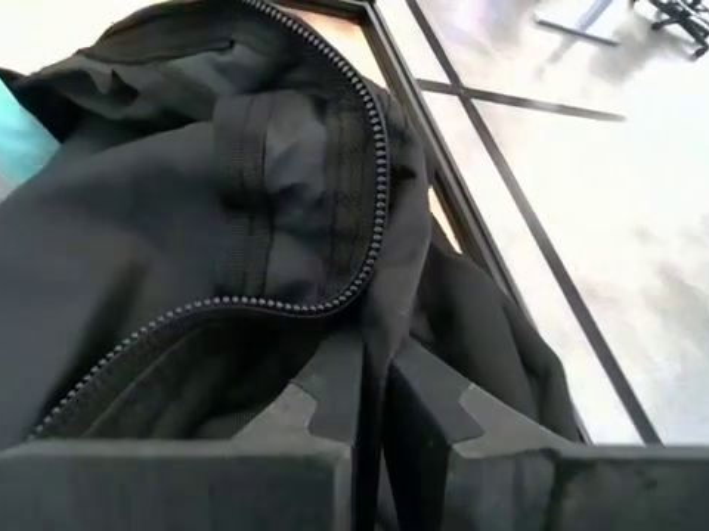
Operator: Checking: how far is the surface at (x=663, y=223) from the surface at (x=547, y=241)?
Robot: Somewhere around 0.800 meters.
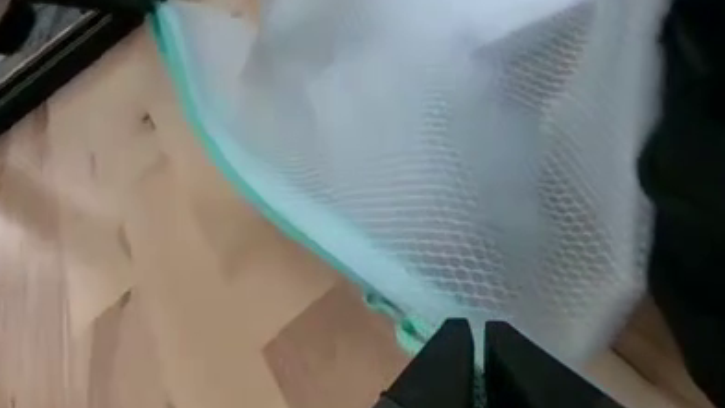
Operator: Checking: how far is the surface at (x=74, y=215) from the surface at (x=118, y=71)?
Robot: Somewhere around 0.196 meters.
